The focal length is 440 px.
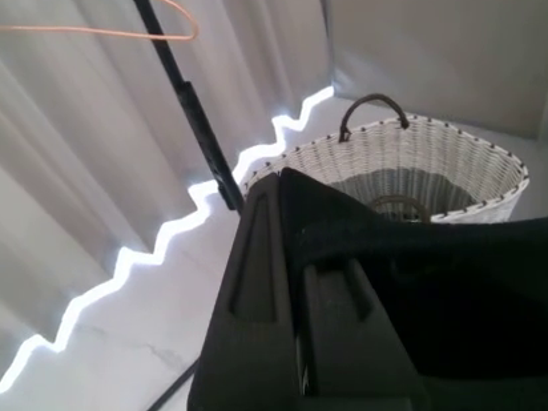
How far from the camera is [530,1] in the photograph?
1.216 metres

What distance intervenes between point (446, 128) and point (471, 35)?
0.648 meters

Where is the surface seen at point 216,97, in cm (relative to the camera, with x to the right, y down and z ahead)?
(-20.0, -36.4, 145.6)

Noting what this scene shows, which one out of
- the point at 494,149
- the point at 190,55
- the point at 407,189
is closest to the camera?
the point at 494,149

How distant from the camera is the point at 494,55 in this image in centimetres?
135.7

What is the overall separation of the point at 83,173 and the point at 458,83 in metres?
1.228

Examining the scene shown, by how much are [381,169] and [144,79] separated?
71.1 cm

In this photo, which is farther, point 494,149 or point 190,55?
point 190,55

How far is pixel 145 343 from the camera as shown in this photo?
1236 millimetres

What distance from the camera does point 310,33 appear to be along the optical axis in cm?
163.6

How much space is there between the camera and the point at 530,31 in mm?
1258

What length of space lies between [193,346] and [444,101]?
117.0 cm

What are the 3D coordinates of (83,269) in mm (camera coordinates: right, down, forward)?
(-606, 203, 1332)

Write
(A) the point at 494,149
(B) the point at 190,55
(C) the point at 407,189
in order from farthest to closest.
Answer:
1. (B) the point at 190,55
2. (C) the point at 407,189
3. (A) the point at 494,149

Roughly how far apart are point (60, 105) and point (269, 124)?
80.0cm

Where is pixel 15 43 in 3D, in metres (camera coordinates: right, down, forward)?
(-0.598, -0.375, 0.951)

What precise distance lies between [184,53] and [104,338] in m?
0.890

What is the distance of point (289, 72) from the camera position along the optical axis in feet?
5.396

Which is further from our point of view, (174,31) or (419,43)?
(419,43)

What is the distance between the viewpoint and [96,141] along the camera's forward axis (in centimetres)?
119.3

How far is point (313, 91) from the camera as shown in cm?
178.7

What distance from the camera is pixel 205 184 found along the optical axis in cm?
156.8
